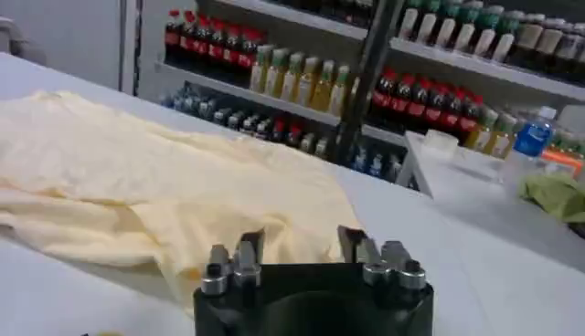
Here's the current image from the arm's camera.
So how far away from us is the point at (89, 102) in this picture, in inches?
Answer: 21.3
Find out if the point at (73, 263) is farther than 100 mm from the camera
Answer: yes
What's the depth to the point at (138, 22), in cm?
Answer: 123.8
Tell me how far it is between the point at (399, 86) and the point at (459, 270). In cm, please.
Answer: 101.3
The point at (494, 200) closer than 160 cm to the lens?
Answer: yes
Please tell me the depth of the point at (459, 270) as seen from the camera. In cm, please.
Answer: 37.2
